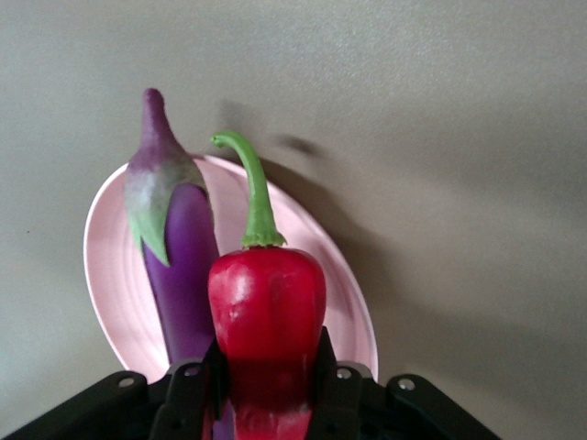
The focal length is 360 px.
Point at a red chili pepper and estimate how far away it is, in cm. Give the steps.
Pixel: (266, 286)
Edge pixels: (208, 285), (325, 285)
Apparent size = 325 - 208 = 117 px
Actual size ≈ 3.9 cm
Depth = focal length · actual size / apparent size = 360 · 3.9 / 117 = 12.0 cm
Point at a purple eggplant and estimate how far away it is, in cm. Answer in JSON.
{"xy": [166, 196], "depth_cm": 11.8}
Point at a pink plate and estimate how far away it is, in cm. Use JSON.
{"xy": [116, 279], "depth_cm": 22.6}
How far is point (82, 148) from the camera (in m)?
0.237
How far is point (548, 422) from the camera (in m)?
0.158
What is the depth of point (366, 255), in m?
0.170
